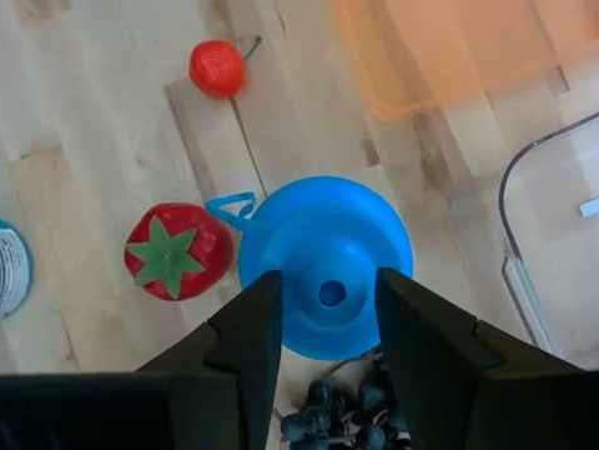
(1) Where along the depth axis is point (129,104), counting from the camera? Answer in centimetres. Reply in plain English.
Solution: Relative to the camera, point (129,104) sits at a depth of 30.2 cm.
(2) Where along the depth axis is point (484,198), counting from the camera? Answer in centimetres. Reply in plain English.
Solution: Relative to the camera, point (484,198) sits at a depth of 29.1 cm.
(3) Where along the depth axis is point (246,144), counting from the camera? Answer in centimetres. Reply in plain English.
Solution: Relative to the camera, point (246,144) sits at a depth of 29.8 cm.
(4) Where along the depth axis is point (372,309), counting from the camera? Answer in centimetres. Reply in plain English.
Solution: Relative to the camera, point (372,309) sits at a depth of 11.1 cm.
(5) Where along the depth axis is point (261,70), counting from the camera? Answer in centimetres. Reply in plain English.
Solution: Relative to the camera, point (261,70) sits at a depth of 29.8 cm.
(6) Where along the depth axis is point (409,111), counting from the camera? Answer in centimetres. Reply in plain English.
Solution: Relative to the camera, point (409,111) sits at a depth of 29.3 cm.
